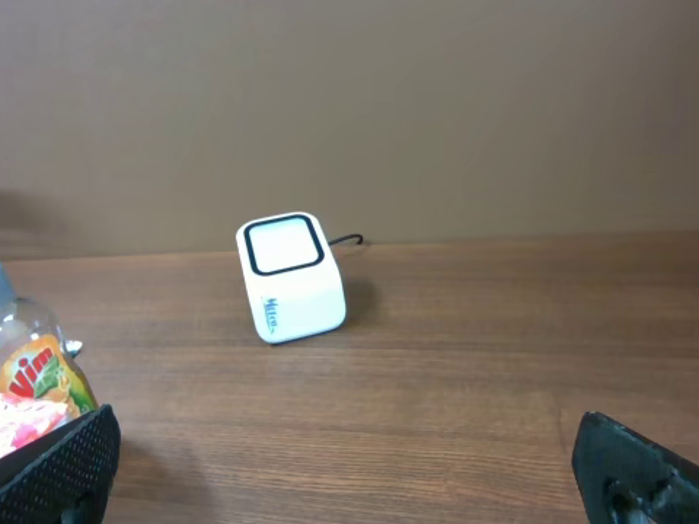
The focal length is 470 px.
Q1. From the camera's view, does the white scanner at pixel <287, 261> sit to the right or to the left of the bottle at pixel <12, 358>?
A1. right

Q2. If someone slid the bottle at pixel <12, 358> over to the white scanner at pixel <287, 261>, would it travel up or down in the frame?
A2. up

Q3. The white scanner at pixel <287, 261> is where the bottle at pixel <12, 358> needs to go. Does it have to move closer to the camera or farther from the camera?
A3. farther

